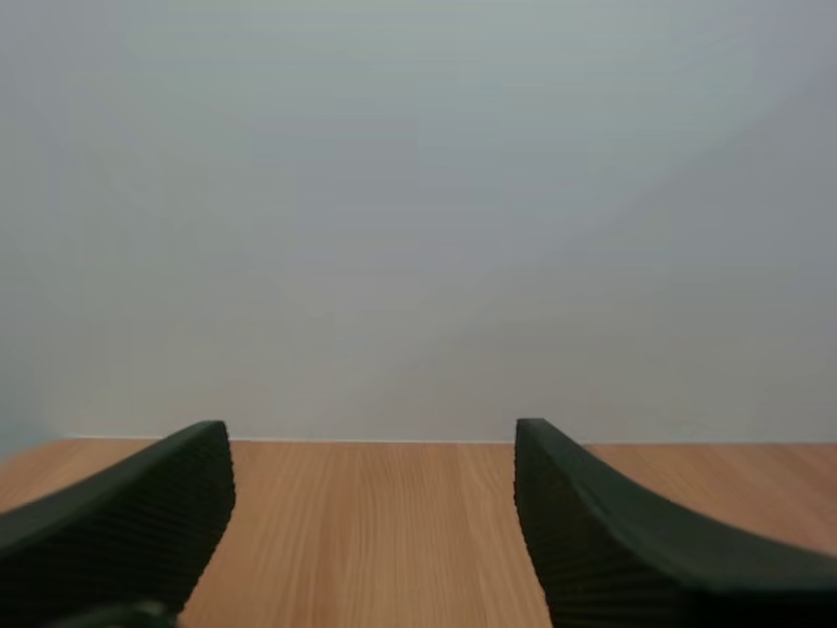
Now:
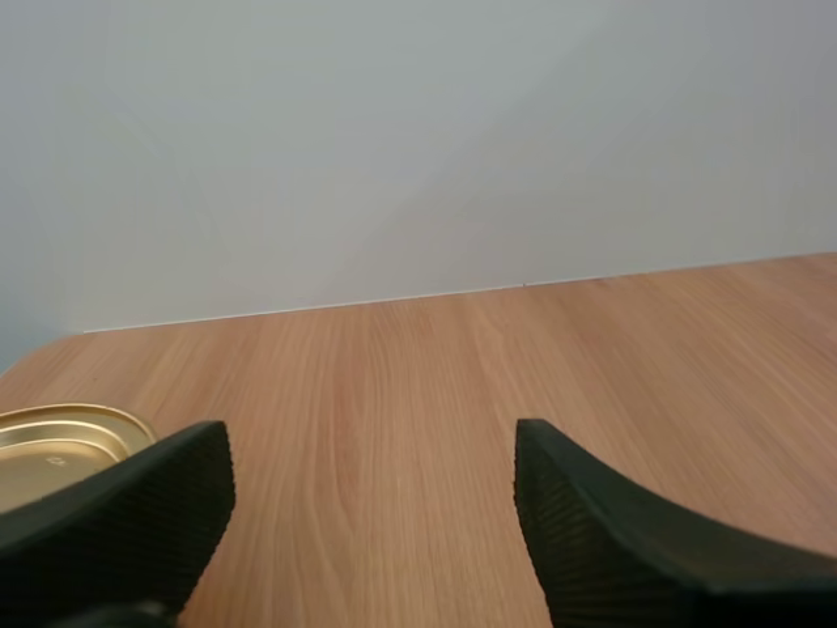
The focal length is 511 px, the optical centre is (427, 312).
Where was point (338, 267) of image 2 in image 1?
[339, 404]
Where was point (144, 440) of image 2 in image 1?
hidden
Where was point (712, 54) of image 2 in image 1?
[697, 258]
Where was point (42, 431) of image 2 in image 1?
hidden
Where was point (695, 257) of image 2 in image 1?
[681, 433]
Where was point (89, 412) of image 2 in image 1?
hidden
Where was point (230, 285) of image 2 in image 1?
[233, 408]
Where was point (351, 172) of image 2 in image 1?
[366, 319]
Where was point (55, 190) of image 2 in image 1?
[90, 301]
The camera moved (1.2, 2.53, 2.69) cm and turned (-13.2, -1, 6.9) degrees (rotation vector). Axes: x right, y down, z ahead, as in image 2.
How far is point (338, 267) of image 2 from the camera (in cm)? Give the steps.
In image 1: (339, 404)
Lens distortion: small
Corrected for the turn = (339, 404) rotated by (13.2, 1, -6.9) degrees = (354, 295)
Shift in y = 295 − 267 = 28 px
Pixels from centre = 295 − 312 = -17 px
Depth = (focal length × move down − pixels from centre × move ahead) / shift = (511 × 2.53 − (-17) × 2.69) / 28 = (1292.83 − (-45.73)) / 28 = 1338.56 / 28 = 47.8 cm
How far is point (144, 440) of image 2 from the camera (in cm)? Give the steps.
In image 1: hidden, so can't triangulate
Depth by eye ≈ 25.2 cm
